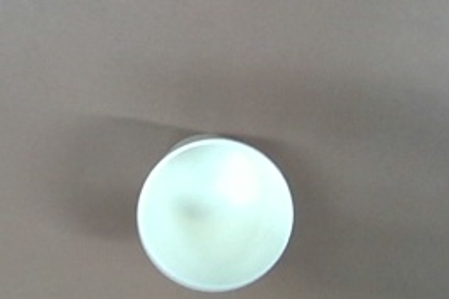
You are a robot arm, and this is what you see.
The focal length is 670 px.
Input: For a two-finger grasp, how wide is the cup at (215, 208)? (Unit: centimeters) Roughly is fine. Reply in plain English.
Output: To grasp the cup at (215, 208), the gripper must open about 8 centimeters.
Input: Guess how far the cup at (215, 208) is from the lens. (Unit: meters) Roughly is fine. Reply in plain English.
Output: From where the picture was taken, the cup at (215, 208) is about 0.34 meters away.
